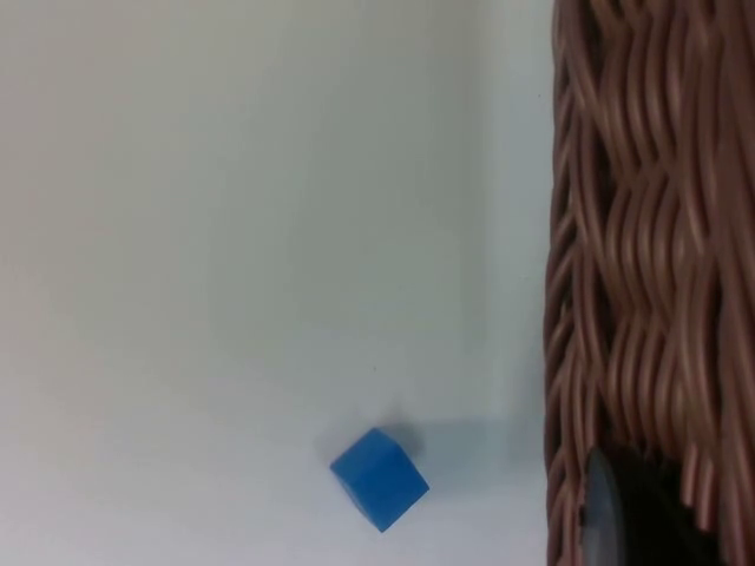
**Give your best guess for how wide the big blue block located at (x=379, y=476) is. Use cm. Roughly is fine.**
4

